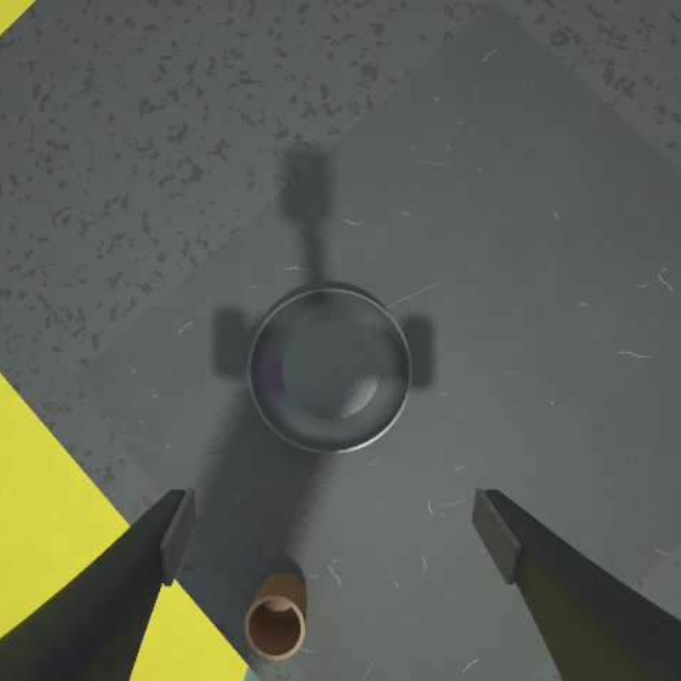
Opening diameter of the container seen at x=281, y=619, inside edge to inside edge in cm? 3
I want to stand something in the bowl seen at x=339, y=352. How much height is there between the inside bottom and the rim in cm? 2
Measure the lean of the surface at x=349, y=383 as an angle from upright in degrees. 90
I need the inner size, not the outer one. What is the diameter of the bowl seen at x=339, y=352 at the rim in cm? 10
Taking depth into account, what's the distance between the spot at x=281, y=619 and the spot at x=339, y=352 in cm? 19
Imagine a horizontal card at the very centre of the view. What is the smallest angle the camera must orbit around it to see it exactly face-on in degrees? 4
